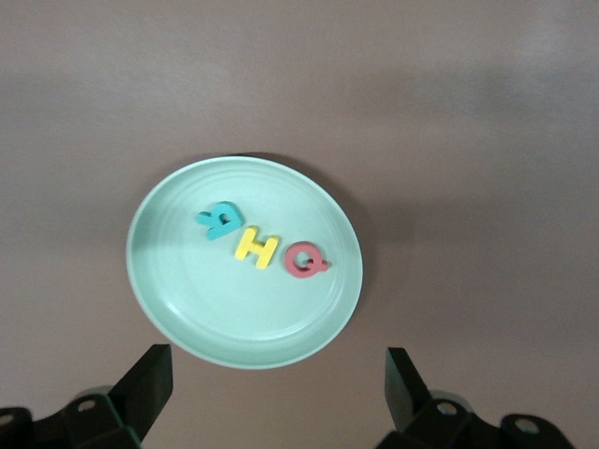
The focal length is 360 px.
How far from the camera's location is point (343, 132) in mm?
289

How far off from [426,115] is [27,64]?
0.31 m

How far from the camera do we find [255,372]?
1.236 feet

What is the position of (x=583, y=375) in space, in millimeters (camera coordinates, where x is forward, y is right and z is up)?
(362, 282, -148)

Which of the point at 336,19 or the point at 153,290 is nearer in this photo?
the point at 336,19

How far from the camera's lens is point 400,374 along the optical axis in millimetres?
126

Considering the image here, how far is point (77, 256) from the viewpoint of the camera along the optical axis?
1.106 ft

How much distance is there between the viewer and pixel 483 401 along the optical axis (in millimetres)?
378

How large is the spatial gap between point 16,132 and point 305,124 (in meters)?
0.24

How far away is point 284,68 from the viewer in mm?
274

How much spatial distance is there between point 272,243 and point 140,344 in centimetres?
18.5

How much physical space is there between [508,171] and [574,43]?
0.10m

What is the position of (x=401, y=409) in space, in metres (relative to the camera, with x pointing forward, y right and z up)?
(0.126, 0.034, -0.063)

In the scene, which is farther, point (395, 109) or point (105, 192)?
point (105, 192)

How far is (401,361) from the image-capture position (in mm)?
135

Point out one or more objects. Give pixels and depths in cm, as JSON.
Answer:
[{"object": "teal letter", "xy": [220, 222], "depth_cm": 30.7}, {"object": "yellow letter", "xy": [255, 248], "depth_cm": 31.2}, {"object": "mint green plate", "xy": [165, 309], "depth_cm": 33.4}, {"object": "red letter", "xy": [307, 262], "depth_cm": 32.0}]

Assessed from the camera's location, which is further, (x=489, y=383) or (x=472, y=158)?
(x=489, y=383)

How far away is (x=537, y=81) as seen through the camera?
0.27 meters
